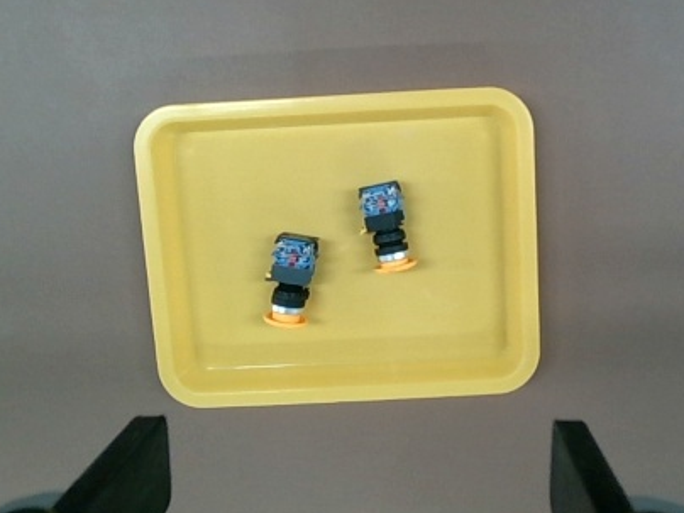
The yellow tray appears at a camera distance of 577 mm.
For the yellow tray, the width is 339 mm.
